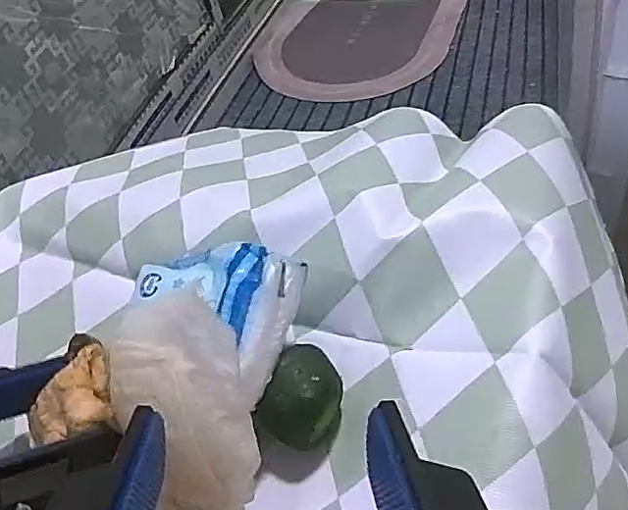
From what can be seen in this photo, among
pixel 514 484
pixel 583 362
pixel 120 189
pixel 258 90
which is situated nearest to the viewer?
pixel 514 484

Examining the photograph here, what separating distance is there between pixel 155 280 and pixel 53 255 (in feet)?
0.266

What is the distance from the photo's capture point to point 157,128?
3.045 feet

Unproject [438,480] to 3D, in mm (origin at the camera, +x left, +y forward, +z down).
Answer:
(-20, 90, 36)

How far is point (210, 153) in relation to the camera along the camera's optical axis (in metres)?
0.302

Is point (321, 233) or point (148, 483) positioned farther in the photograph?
point (321, 233)

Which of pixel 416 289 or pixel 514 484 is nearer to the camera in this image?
pixel 514 484

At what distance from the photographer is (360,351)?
201 millimetres

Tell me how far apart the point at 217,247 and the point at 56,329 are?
0.087 metres

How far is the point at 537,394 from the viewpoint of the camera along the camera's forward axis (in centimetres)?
16.4

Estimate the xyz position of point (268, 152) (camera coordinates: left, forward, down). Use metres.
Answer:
(0.022, 0.298, -0.051)

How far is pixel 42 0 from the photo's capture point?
665 millimetres

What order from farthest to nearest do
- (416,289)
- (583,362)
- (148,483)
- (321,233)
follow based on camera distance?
(321,233) > (416,289) > (583,362) > (148,483)

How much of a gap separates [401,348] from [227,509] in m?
0.079

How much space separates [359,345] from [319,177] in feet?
0.254

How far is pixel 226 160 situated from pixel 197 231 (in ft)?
0.206

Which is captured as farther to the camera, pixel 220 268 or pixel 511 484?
pixel 220 268

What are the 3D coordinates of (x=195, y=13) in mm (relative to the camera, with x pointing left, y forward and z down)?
(205, 997, -432)

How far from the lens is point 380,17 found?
46.73 inches

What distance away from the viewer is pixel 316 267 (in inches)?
8.59

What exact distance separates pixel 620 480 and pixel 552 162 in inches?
4.97

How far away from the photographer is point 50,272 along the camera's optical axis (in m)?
0.258

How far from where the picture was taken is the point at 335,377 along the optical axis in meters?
0.182
